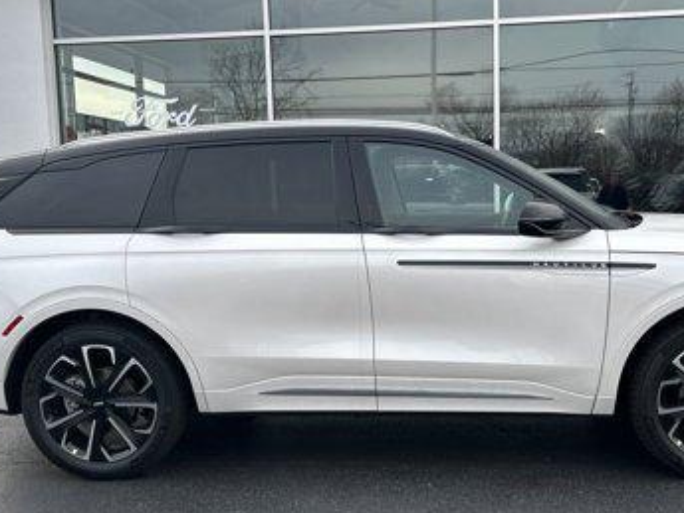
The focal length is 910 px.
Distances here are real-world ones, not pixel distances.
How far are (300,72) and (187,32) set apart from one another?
4.92ft

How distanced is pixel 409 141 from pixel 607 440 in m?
2.12

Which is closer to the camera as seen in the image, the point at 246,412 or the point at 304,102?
the point at 246,412

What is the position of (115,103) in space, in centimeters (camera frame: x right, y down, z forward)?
(-288, -194, 1190)

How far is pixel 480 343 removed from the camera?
14.7 feet

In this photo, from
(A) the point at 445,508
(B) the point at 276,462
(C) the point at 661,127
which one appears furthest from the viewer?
(C) the point at 661,127

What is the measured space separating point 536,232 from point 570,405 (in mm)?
889

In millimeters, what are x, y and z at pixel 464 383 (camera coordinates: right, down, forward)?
(615, 635, 4502)

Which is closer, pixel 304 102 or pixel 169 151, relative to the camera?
pixel 169 151

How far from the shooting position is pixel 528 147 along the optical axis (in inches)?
428

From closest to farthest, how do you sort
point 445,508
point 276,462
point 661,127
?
point 445,508, point 276,462, point 661,127

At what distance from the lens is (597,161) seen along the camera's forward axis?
1074 cm

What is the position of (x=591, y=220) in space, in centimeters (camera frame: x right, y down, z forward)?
(124, -18, 449)

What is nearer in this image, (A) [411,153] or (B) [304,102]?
(A) [411,153]

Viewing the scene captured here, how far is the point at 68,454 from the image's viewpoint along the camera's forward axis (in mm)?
4851

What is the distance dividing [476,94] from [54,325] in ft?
23.8

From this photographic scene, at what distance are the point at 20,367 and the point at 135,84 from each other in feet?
24.5

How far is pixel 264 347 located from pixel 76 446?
3.91 feet

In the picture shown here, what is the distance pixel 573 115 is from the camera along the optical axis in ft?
35.5

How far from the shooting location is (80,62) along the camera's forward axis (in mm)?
11836

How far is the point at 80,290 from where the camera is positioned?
476cm

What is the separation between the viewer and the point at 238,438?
558cm

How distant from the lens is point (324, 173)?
4770mm
